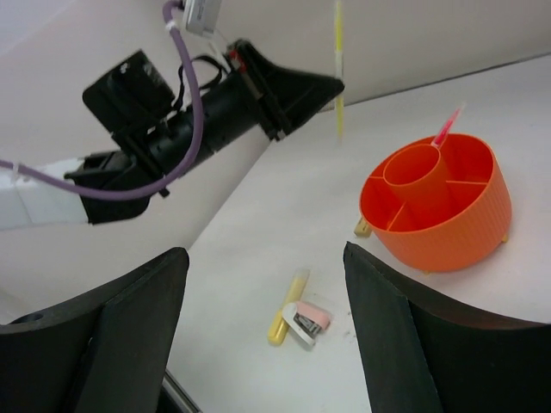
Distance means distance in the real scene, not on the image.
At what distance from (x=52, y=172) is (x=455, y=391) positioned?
373 mm

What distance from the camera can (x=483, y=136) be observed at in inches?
19.20

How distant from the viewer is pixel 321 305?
18.38 inches

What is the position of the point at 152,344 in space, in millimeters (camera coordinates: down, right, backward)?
(43, -39, -107)

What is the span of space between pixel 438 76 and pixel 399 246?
48.4cm

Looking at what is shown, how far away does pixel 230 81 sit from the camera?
31.0cm

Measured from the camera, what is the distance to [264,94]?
0.32 metres

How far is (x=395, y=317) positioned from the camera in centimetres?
8.5

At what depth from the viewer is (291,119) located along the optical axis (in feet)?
1.15

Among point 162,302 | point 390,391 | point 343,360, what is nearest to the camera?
point 390,391

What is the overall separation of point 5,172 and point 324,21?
2.106ft

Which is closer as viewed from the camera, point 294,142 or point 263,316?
point 263,316

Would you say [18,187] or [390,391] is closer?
[390,391]

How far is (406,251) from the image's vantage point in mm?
355

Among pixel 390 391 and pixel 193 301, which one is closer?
pixel 390 391

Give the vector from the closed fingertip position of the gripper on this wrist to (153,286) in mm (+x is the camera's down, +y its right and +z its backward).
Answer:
(6, -34, 41)

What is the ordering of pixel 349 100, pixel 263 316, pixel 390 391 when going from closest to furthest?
pixel 390 391 < pixel 263 316 < pixel 349 100

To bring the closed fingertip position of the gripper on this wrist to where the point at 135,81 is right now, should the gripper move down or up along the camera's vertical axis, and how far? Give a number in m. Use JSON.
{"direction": "up", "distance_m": 0.131}

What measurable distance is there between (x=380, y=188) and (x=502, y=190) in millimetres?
132

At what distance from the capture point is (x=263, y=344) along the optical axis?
484 mm

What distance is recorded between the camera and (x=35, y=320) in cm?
7.2

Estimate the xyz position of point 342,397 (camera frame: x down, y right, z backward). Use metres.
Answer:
(0.202, 0.070, -0.362)

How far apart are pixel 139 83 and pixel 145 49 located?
0.60 metres

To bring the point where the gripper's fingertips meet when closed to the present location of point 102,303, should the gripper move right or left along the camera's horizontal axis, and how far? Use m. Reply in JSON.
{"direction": "left", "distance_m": 0.039}

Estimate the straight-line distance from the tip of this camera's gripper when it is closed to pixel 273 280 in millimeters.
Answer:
428

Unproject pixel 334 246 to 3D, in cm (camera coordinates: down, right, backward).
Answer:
(5.8, 8.9, -52.8)

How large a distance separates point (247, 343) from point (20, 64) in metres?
0.69
